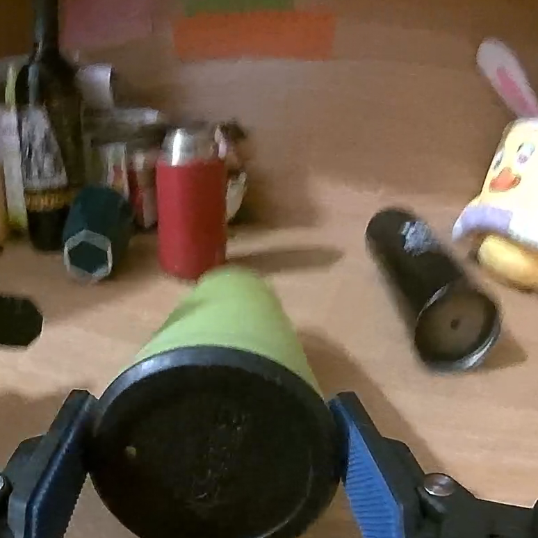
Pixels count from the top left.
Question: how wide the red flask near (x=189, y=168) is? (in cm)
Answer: 6 centimetres

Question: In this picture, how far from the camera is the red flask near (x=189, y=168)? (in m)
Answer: Close to 0.33 metres.

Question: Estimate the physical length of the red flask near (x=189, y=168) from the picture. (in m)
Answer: Roughly 0.13 metres.

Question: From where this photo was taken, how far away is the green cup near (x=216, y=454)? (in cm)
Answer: 10 centimetres from the camera.

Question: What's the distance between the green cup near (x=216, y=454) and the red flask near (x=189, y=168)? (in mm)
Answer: Around 269 millimetres, point to point.

